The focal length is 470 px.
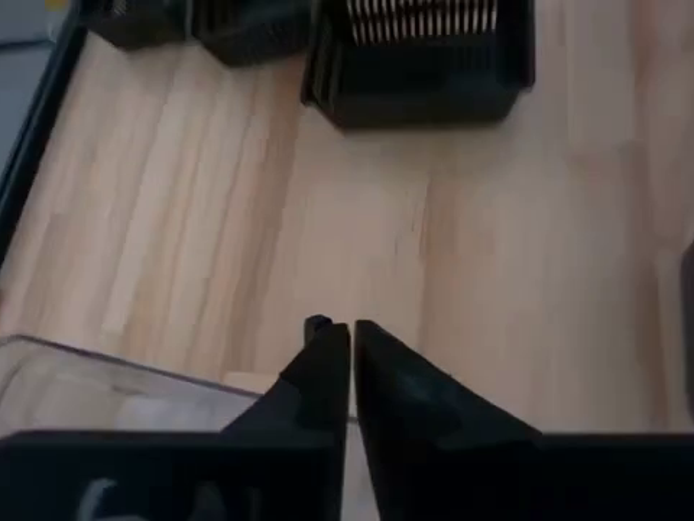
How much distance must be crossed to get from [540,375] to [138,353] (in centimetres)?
28.2

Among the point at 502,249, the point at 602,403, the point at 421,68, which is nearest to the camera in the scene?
the point at 602,403

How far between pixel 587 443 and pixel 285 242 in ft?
1.065

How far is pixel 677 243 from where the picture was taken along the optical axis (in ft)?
0.973

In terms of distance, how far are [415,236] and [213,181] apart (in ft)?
0.576

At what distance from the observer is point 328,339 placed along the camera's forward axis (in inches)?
3.65

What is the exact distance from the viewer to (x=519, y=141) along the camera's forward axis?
342mm

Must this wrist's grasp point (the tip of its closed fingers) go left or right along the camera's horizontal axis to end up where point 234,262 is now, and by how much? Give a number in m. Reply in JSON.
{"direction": "left", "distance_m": 0.089}

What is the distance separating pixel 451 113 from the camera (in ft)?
1.118

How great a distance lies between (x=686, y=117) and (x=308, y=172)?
259 millimetres

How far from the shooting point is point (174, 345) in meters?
0.343

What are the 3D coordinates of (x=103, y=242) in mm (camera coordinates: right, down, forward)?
(-210, -16, 389)

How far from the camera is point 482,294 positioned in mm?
311

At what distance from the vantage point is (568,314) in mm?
296

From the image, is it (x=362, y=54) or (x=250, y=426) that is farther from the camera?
(x=362, y=54)

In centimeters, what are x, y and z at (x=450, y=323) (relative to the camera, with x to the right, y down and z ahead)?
(6.6, 4.1, 30.8)

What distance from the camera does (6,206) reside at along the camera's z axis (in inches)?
16.39

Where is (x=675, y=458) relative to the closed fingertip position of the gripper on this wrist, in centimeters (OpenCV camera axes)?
(2.3, -0.5, -7.3)

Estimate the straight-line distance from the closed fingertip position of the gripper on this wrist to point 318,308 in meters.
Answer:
0.222

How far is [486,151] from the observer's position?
0.344 metres

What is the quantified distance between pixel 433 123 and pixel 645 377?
0.217m

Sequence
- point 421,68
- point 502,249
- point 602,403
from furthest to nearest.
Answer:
point 421,68 > point 502,249 > point 602,403

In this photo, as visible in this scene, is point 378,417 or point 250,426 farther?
point 378,417

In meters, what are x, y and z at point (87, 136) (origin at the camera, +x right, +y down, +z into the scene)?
(-0.251, -0.120, 0.435)

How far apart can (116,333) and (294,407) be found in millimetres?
343

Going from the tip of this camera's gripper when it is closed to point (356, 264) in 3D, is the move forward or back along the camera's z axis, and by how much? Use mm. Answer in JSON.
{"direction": "forward", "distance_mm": 226}

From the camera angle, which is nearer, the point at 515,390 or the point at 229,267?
the point at 515,390
